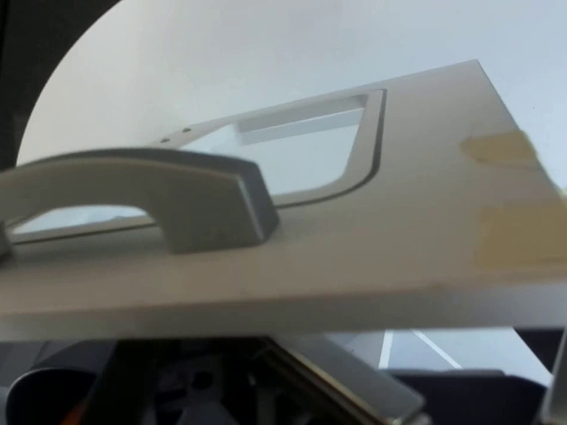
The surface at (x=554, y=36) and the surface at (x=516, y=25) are 3.1 cm apart.
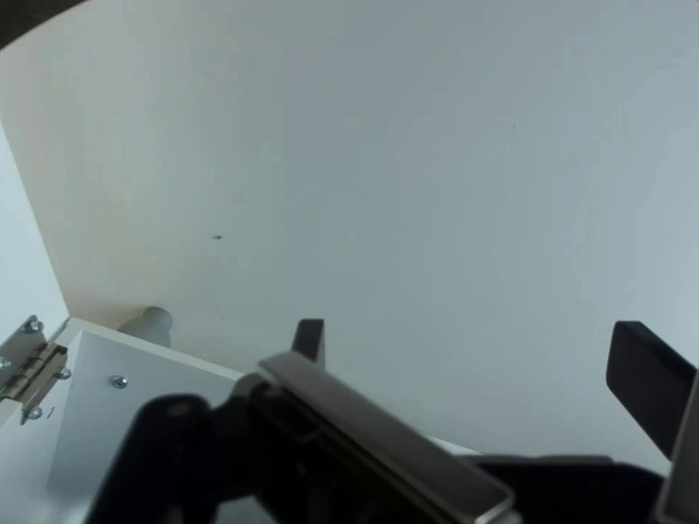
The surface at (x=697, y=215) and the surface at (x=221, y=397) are 34.6 cm apart.
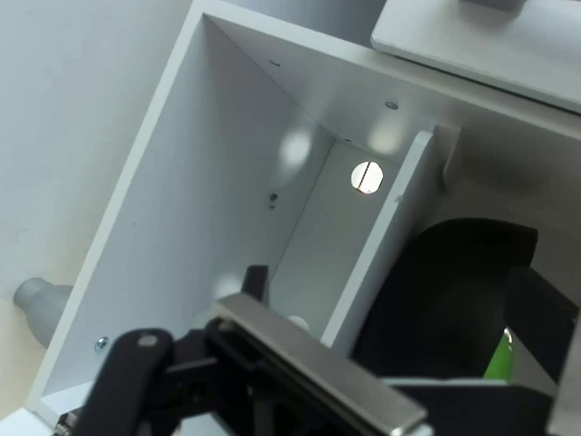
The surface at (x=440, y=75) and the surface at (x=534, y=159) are 7.5 cm apart.
